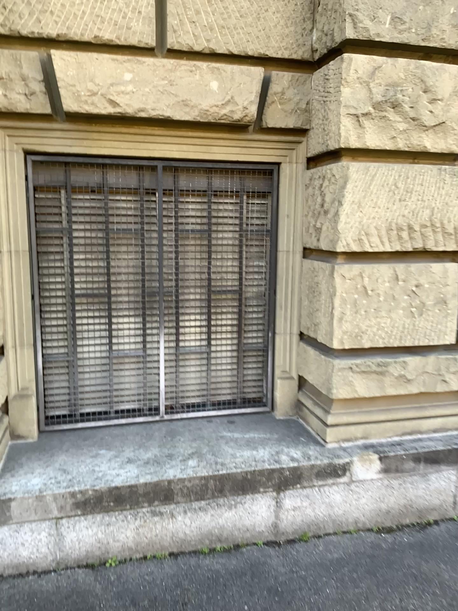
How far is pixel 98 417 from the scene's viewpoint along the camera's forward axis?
10.1 ft

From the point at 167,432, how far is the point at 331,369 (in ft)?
3.27

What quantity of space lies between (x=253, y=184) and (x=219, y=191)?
0.21 meters

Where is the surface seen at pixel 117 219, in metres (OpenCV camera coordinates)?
(-0.64, -0.45, 2.92)

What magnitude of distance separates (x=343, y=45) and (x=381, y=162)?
1.99 feet

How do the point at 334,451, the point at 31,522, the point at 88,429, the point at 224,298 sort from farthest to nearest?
the point at 224,298 > the point at 88,429 > the point at 334,451 > the point at 31,522

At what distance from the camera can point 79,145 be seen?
2.64 metres

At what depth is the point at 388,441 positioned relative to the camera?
2.84 meters

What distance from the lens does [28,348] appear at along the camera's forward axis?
2764mm

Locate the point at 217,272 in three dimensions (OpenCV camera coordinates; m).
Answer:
(-0.07, -0.16, 3.13)

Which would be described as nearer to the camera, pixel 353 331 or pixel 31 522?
pixel 31 522

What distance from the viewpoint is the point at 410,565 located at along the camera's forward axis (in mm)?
2449

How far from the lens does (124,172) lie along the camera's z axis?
112 inches

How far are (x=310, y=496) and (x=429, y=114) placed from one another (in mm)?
2062

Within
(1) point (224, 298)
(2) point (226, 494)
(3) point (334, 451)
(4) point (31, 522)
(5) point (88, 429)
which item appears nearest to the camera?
(4) point (31, 522)

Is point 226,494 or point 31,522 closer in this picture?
point 31,522

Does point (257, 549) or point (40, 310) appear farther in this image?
point (40, 310)

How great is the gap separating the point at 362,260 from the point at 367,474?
1142mm

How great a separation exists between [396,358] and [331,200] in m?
0.92

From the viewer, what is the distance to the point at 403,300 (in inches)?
107

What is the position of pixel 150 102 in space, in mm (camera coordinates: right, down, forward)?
(-392, -988, 2564)

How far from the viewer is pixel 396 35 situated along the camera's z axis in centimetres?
259

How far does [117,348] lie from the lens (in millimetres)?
3049
